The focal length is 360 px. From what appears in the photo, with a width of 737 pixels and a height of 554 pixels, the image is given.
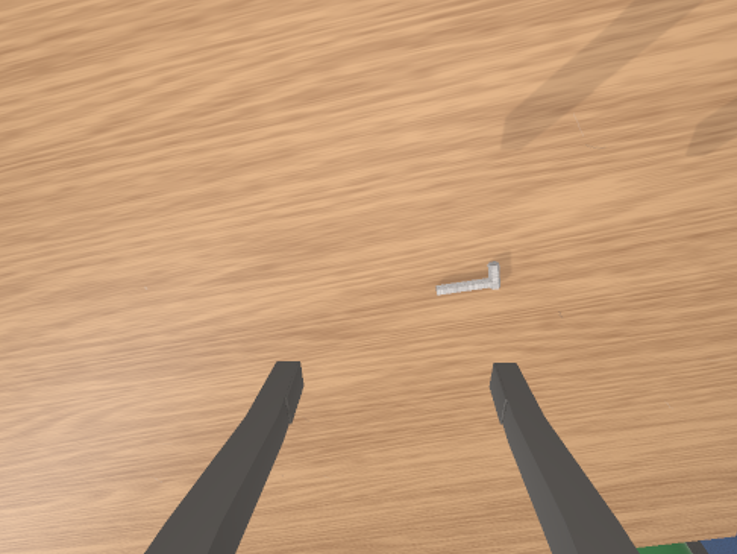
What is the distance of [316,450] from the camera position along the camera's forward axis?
0.260 metres

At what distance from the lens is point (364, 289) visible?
0.199 meters

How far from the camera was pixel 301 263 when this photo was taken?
7.70 inches

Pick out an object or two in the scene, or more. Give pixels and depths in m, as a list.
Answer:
- hex key (475, 284): 0.185 m

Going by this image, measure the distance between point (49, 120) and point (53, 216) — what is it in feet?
0.153

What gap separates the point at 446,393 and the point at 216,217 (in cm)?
16.8

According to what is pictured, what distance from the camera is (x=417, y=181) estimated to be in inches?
6.69

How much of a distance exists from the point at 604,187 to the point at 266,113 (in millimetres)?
161

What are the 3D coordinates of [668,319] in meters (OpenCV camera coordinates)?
(0.174, 0.025, 0.189)

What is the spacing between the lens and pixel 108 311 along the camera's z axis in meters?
0.221

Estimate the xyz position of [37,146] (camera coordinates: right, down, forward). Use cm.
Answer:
(-14.9, -5.9, 18.2)

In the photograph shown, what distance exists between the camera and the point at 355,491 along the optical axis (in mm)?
278

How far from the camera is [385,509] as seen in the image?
0.936 feet

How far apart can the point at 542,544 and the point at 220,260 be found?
13.41 inches

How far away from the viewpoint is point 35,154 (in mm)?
183
